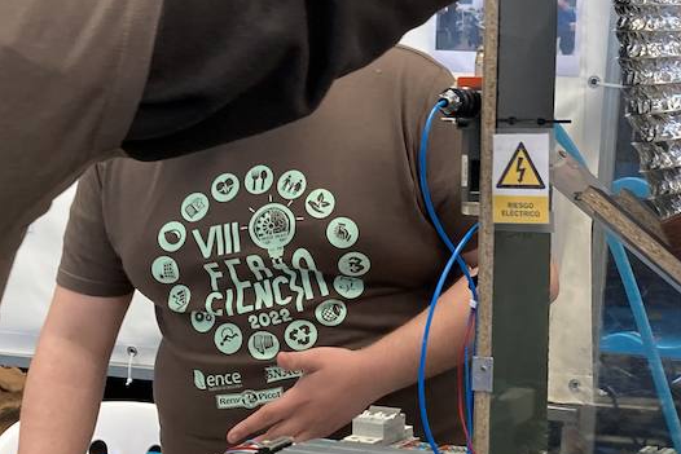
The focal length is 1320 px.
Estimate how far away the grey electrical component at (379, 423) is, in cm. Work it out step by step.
Edge pixels: (351, 423), (413, 428)
Actual size ~ 5.3 cm
Apparent size = sqrt((413 - 351)**2 + (428 - 423)**2) = 62 px
Distance = focal length * actual size / apparent size = 1320 * 5.3 / 62 = 112.8 cm
